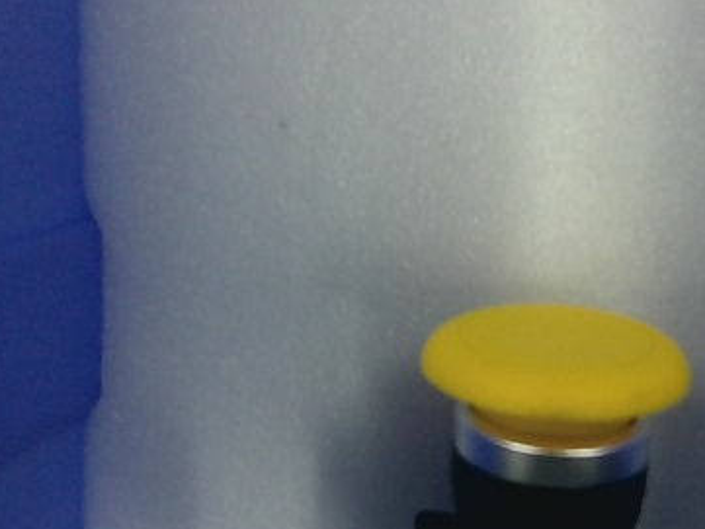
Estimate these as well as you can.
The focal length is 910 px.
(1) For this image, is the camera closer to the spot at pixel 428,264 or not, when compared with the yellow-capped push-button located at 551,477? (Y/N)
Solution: N
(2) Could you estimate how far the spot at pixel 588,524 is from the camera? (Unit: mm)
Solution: 127
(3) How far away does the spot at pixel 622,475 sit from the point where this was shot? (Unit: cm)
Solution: 12.6
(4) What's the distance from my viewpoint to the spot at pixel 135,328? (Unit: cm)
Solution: 16.6
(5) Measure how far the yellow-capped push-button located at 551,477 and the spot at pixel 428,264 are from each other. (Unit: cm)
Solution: 4.5
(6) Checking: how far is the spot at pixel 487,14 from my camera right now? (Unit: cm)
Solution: 14.6
